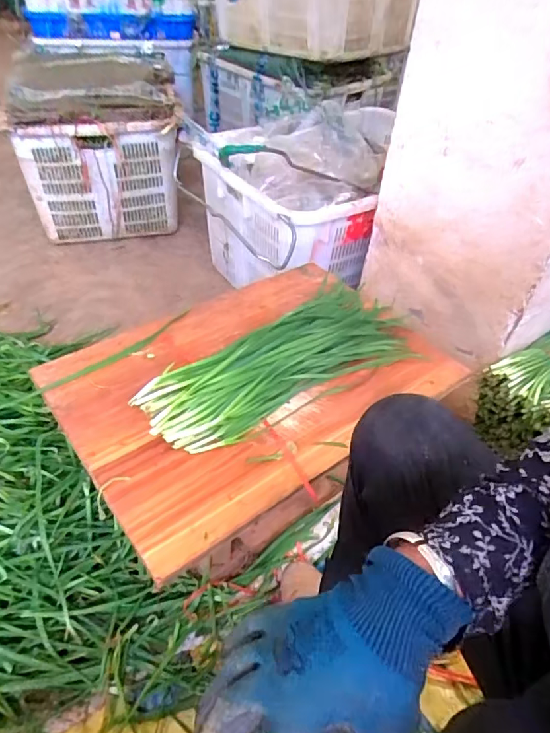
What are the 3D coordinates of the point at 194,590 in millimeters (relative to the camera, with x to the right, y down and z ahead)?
(-128, 353, 776)

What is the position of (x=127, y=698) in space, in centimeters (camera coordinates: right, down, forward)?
(-20.4, 46.2, 68.3)

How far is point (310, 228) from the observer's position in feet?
3.25

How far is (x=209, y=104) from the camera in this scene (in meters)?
1.73

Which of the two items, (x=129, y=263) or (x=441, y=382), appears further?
(x=129, y=263)

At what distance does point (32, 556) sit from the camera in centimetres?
71.9

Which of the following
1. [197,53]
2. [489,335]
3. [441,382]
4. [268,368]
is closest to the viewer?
[268,368]

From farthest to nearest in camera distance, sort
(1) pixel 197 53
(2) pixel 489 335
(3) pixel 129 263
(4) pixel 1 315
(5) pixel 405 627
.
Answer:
1. (1) pixel 197 53
2. (3) pixel 129 263
3. (4) pixel 1 315
4. (2) pixel 489 335
5. (5) pixel 405 627

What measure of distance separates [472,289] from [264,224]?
44.7 centimetres

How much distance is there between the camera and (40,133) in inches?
48.18

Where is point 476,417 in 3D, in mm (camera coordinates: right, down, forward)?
(407, 102, 995)

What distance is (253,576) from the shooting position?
2.637ft

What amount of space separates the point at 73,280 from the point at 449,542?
132.1 cm

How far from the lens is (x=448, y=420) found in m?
0.50

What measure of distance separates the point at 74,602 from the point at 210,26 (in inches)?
88.53

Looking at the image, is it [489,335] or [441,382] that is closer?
[441,382]

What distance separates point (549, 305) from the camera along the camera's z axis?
0.91m

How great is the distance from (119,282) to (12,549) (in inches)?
33.02

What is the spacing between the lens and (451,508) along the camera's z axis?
1.065ft

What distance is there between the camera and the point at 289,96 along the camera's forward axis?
3.607 feet

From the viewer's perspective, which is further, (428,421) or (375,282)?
(375,282)

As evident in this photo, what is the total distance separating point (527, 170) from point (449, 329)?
1.063 feet

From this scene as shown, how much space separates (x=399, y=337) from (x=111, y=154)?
0.93 meters
